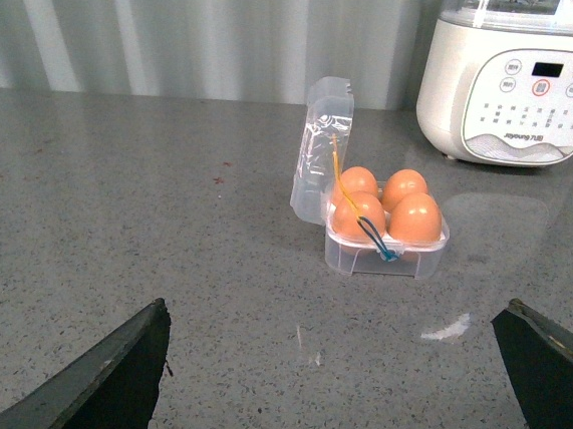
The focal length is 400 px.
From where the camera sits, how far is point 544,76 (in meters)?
0.444

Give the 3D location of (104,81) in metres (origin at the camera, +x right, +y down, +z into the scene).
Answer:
(-0.344, -0.251, 0.772)

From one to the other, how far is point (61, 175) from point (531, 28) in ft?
1.843

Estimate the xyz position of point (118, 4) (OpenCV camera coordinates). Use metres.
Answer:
(-0.286, -0.358, 0.699)

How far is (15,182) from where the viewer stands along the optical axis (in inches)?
17.74

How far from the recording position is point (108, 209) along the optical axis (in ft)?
1.333

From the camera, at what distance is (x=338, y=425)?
0.707 feet

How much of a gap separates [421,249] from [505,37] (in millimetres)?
292

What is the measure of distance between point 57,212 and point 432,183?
16.30 inches

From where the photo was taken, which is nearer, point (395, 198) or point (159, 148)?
point (395, 198)

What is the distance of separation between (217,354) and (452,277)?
202mm

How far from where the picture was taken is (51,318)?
27.8cm

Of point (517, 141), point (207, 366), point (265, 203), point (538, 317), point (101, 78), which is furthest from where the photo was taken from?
point (101, 78)

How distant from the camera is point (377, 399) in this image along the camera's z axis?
23.0 centimetres

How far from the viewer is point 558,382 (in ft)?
0.254

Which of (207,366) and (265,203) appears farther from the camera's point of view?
(265,203)

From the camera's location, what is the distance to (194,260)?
0.340m

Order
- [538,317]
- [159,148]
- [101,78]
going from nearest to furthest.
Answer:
[538,317], [159,148], [101,78]

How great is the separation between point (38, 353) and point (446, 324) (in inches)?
10.81

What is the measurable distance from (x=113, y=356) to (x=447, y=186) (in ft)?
1.529

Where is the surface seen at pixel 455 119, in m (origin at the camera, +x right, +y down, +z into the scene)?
(0.211, -0.118, 0.498)

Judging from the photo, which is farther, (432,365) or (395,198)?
(395,198)

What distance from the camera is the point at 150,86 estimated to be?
77.1 cm
